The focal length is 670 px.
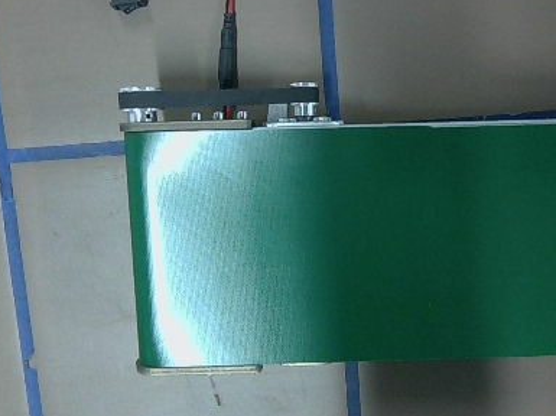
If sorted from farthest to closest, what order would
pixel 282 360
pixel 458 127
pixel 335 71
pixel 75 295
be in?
pixel 75 295, pixel 335 71, pixel 282 360, pixel 458 127

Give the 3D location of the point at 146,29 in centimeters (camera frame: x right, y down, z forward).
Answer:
(-9.1, -12.4, 46.9)

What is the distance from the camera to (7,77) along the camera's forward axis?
18.88 inches

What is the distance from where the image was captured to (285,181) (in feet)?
1.339

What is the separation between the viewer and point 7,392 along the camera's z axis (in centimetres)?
51.9

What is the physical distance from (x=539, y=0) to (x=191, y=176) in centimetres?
26.7

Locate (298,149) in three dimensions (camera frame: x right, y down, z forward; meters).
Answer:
(0.012, -0.035, 0.405)

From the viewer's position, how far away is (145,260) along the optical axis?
0.420m

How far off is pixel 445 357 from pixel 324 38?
229 millimetres

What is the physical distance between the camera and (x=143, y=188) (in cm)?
41.3

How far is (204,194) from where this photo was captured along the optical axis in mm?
412

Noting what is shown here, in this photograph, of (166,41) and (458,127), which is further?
(166,41)

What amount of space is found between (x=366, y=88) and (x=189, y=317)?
0.645 feet

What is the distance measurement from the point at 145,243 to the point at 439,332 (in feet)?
0.628

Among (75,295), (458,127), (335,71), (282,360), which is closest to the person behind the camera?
(458,127)

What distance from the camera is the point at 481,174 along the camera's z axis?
15.80 inches

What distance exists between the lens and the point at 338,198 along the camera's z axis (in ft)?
1.339

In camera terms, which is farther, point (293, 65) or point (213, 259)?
point (293, 65)

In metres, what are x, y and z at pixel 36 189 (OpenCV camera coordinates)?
(-0.173, -0.013, 0.492)

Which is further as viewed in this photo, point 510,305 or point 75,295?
point 75,295

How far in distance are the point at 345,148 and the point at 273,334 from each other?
0.410 ft

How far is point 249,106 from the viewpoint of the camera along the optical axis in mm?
441

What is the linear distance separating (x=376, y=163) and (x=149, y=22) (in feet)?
0.627
